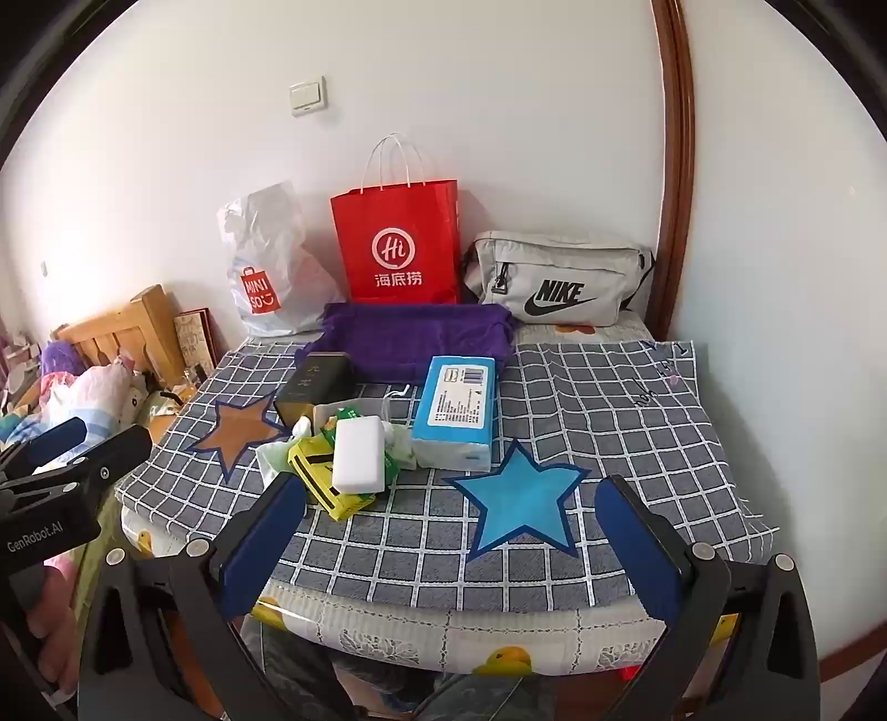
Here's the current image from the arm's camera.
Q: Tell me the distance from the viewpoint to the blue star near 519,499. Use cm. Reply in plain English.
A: In camera coordinates, the blue star near 519,499 has a depth of 36.0 centimeters.
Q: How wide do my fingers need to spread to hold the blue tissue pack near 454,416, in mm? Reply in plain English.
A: The blue tissue pack near 454,416 is approximately 92 millimeters in width.
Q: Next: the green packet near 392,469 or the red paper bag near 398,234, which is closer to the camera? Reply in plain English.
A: Depth-wise, of the green packet near 392,469 and the red paper bag near 398,234, the nearer is the green packet.
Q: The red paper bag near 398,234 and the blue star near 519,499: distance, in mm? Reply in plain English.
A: A straight line from the red paper bag near 398,234 to the blue star near 519,499 would be 508 millimeters long.
